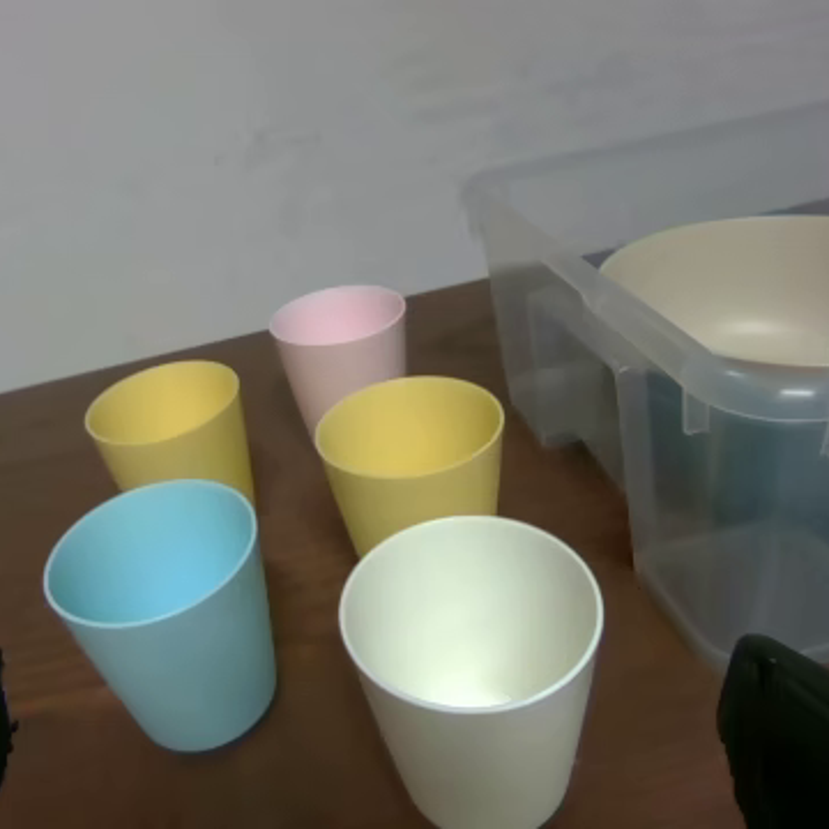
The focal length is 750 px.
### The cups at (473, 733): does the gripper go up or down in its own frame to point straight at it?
It's down.

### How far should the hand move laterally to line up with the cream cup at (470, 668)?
Close to 4.7 cm right.

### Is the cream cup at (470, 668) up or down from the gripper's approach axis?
Go down.

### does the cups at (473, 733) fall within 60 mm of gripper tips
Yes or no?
No

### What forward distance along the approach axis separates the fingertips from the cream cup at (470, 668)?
13.9 cm.

